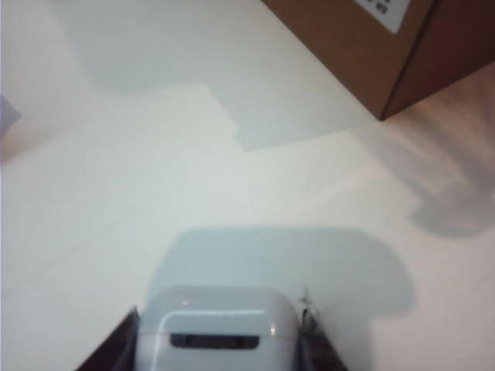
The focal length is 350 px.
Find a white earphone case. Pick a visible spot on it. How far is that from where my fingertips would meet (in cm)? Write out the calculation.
Where the fingertips would meet: at (219, 327), depth ≈ 9.5 cm
White earphone case: at (218, 328), depth ≈ 8.2 cm
Ahead = object depth − fingertip depth = 8.2 − 9.5 = -1.3 cm
Right of the fingertips ≈ 0.1 cm
Down from the fingertips ≈ -0.5 cm
Total distance = √(ahead² + right² + down²) = √((-1.3)² + 0.1² + (-0.5)²) = 1.4 cm
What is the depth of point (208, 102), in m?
0.153
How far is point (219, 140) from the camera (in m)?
0.144
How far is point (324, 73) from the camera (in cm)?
16.1
